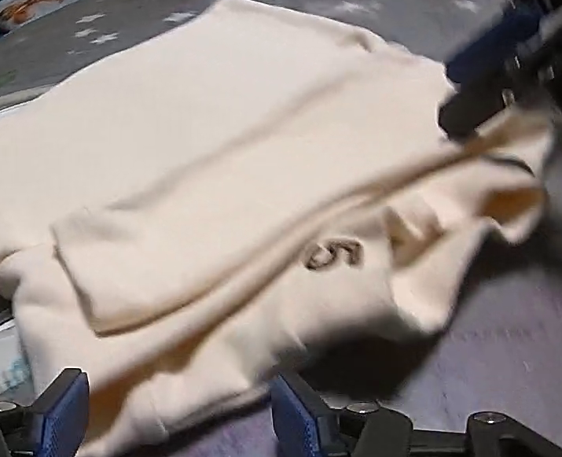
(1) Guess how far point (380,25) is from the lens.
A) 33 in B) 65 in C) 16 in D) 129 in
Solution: C
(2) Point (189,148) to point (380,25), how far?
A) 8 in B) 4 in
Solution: A
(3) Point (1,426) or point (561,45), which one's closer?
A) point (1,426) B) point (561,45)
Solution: A
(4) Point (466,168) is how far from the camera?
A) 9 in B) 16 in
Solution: A
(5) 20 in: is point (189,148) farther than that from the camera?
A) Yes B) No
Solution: B
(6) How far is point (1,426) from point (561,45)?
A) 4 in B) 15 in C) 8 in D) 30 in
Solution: C
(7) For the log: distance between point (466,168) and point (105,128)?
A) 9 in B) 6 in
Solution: A
